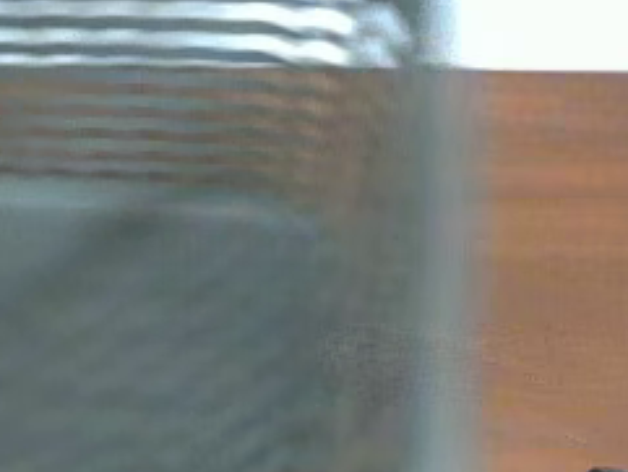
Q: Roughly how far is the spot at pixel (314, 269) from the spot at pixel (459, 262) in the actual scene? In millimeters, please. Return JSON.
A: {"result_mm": 268}
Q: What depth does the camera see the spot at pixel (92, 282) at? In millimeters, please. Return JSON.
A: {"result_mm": 553}
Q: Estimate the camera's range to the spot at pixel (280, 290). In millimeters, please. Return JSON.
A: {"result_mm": 553}
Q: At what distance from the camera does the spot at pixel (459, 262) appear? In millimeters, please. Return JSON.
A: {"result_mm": 294}
